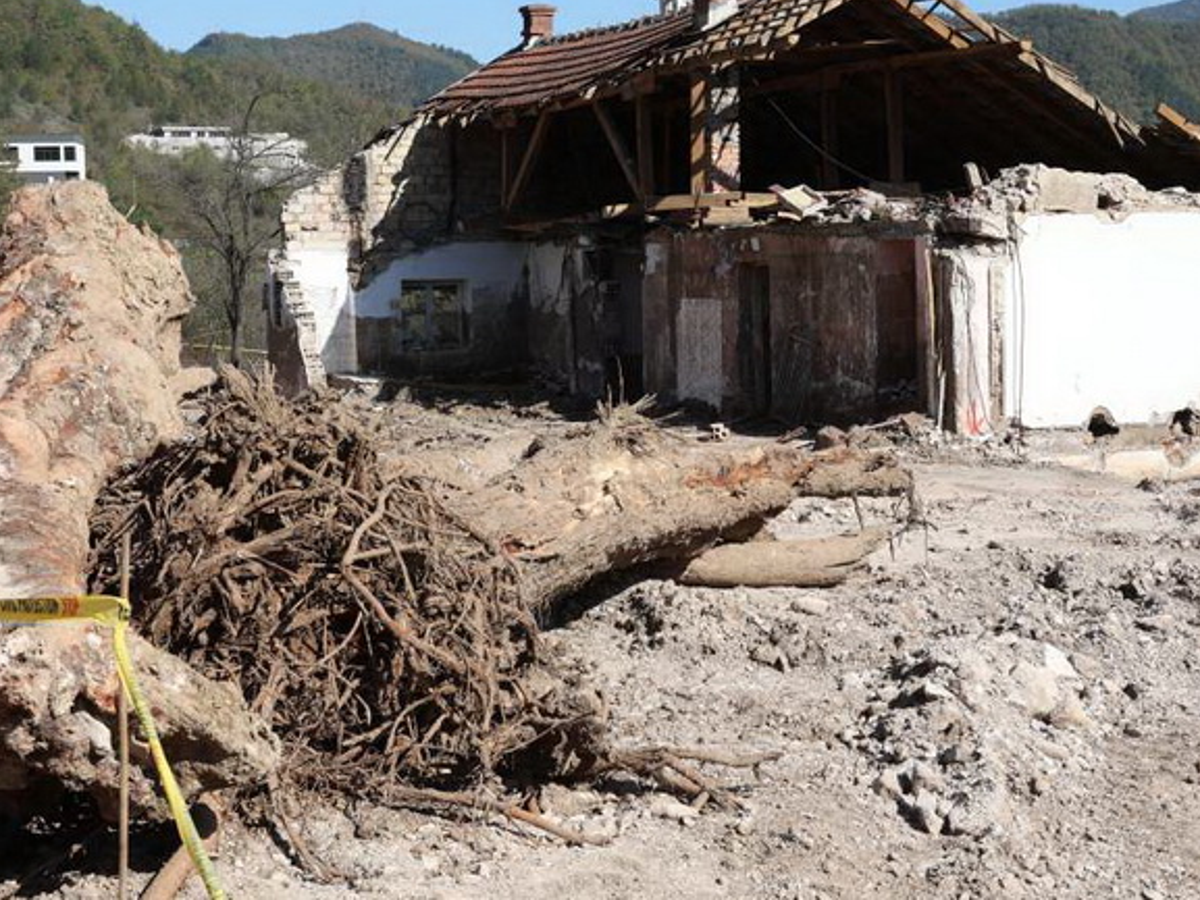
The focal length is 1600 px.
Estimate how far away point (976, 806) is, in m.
6.078
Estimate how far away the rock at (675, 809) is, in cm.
616.4
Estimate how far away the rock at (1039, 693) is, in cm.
732.4
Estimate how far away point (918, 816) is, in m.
6.143
